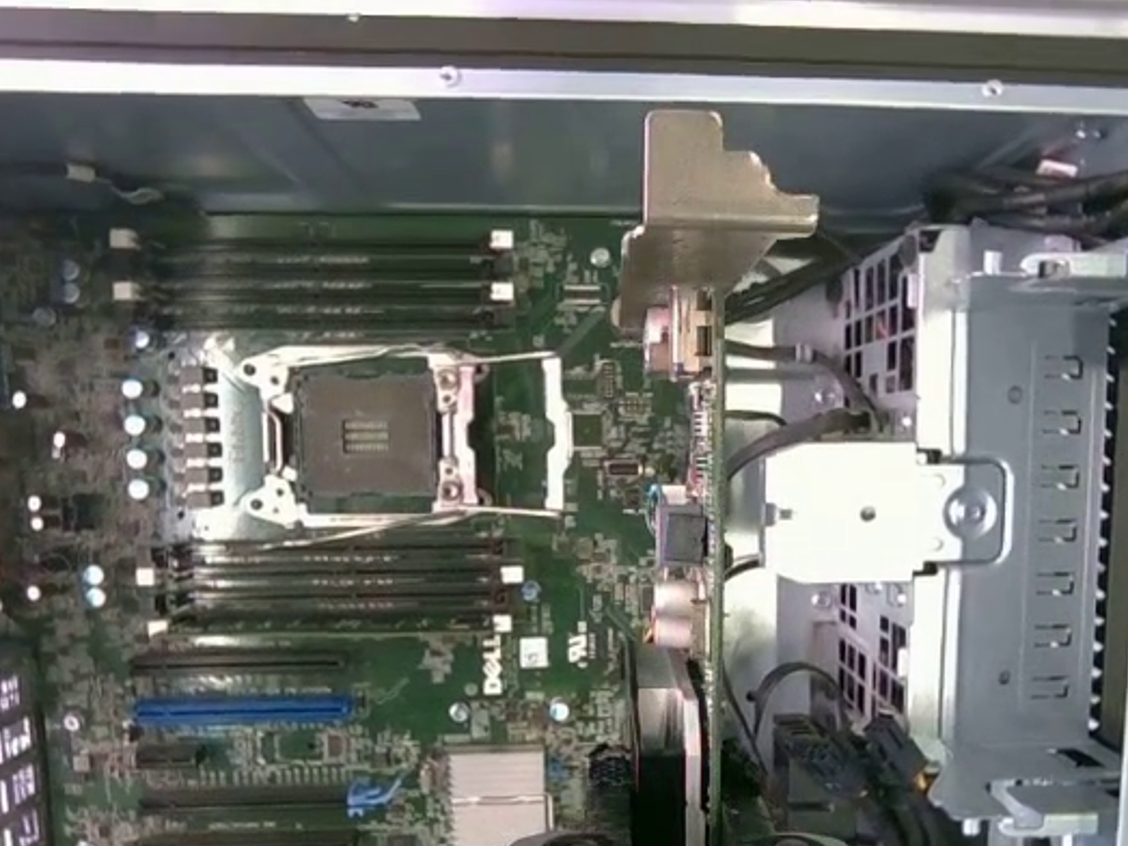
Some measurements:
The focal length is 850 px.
[request] The silver bracket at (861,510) would end up on which side, left or right, if the picture were turned through 180°? Format: JSON
[reply] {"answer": "left"}
[request] Does the silver bracket come before or after the image centre in a right-to-left scan? Format: JSON
[reply] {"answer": "before"}
